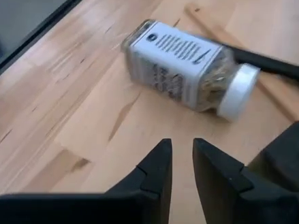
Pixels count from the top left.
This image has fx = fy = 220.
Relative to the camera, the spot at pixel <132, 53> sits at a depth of 18.1 cm.
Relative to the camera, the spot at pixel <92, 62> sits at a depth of 22.8 cm.
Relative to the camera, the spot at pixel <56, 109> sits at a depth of 20.1 cm.
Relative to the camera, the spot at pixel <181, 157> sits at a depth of 16.9 cm.
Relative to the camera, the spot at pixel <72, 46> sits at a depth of 24.4 cm.
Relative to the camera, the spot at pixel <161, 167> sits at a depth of 7.5 cm.
